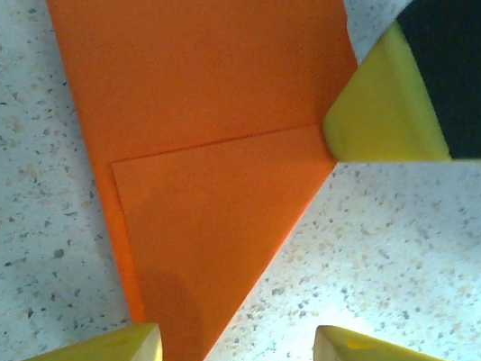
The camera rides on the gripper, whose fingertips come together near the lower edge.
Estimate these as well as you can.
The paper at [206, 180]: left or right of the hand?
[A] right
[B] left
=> [B]
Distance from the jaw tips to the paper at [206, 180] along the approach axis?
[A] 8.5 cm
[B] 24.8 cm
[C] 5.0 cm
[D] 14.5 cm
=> [C]
